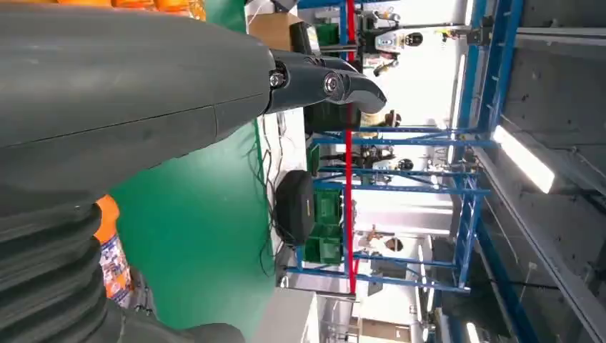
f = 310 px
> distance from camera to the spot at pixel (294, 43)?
Estimated at 84.8cm.
